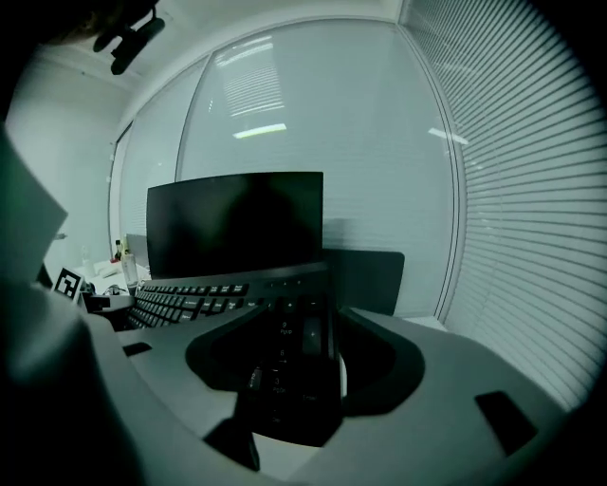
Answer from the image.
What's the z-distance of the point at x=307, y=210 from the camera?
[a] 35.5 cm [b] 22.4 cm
a
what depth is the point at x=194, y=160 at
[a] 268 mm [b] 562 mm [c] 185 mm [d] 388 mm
b
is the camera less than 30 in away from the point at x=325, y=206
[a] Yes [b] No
a
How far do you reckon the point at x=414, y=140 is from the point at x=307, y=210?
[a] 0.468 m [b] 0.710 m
a
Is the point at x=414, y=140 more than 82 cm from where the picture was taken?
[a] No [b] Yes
a
